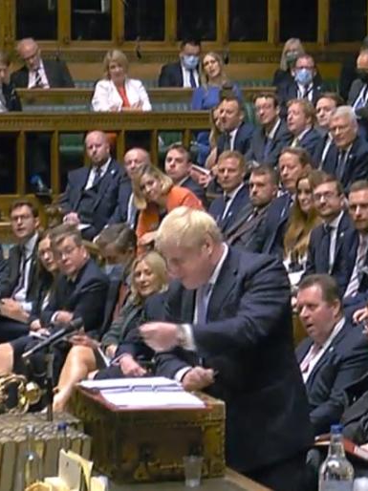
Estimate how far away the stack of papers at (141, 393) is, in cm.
427.0
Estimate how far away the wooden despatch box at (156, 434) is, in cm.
410.5
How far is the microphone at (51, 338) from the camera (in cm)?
469.5
